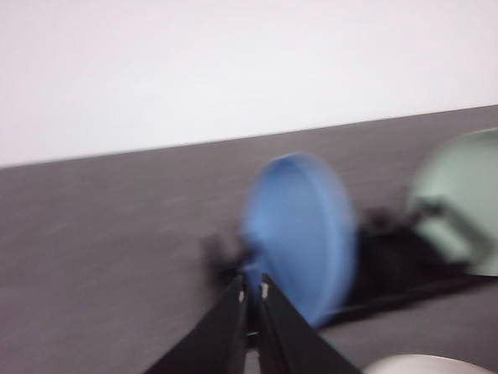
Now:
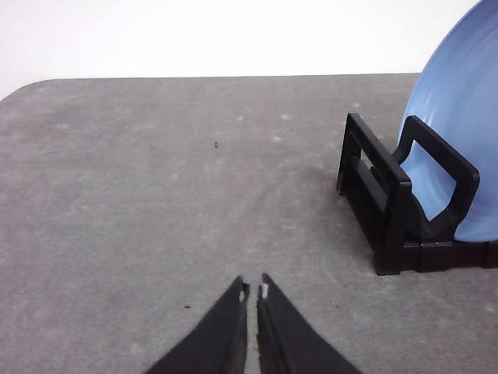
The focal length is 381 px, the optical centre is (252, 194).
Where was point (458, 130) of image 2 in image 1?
[272, 240]
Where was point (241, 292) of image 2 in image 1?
on the gripper
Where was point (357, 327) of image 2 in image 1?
out of view
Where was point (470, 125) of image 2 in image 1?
[277, 238]
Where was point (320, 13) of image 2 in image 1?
[188, 97]
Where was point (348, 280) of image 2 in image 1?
hidden
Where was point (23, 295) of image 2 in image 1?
out of view
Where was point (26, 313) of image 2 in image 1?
out of view
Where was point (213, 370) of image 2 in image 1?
on the gripper
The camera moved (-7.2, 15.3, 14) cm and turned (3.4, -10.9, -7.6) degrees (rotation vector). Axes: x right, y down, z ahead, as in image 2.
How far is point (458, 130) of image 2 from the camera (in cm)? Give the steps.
Same point in image 1: (272, 240)
Lens distortion: small
With the camera's turn undone = (272, 240) rotated by (-3.4, 10.9, 7.6) degrees = (339, 272)
Disparity in y = 272 − 130 = 142 px
Pixels from centre = 272 − 194 = 78 px
Depth = (focal length × move down − pixels from centre × move ahead) / disparity = (381 × 15.3 − 78 × 14) / 142 = (5829.3 − 1092) / 142 = 4737.3 / 142 = 33.4 cm
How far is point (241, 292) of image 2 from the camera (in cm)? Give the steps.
Same point in image 1: it moves with the camera, so can't triangulate
Depth ≈ 11.2 cm
